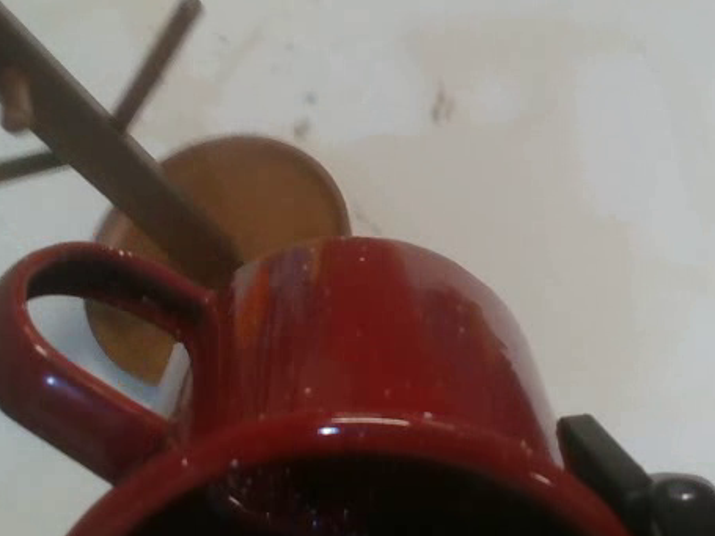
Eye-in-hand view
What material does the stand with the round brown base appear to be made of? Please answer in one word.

Wood

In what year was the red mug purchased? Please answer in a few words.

Cannot be determined from the photo

What's the distance to the spot at (681, 69) from the camera position? Give it in cm. Round it. Answer in JSON.

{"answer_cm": 50}

How far does the camera sit from the spot at (525, 41)? Give it in cm. Round it. Answer in JSON.

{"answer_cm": 53}

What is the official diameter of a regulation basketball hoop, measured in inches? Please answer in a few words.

18 inches

Along the viewing direction, how far away is the mug tree at (80, 156)? Give it in cm. Round it. Answer in JSON.

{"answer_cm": 38}

I'm wondering how far the spot at (450, 238) is from the mug tree at (80, 156). Give it in cm. Round it. Answer in JSON.

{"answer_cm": 19}

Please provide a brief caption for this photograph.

Glossy mug before a stand with pegs

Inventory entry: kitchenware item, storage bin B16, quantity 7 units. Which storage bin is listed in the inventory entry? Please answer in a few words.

Bin B16

